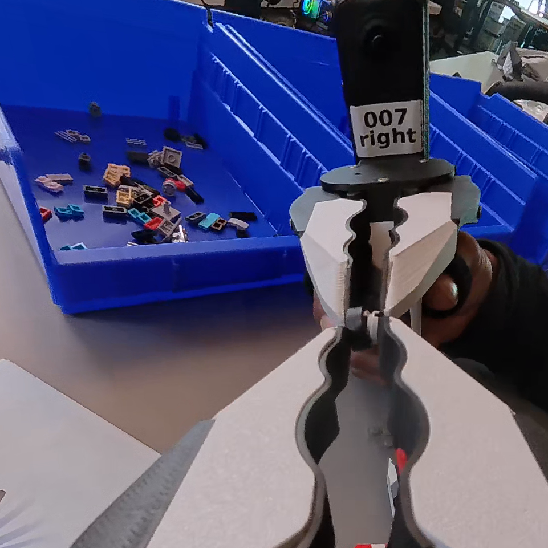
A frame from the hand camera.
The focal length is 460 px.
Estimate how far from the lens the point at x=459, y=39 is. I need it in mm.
Roughly 5307 mm
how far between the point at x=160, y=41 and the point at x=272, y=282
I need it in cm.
Roughly 27.3 cm
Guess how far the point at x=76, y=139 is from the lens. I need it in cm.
Roughly 46.6 cm
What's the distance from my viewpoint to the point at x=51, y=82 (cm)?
Roughly 49.3 cm
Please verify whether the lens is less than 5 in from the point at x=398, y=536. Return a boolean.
True
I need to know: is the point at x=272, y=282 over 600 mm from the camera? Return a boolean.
False
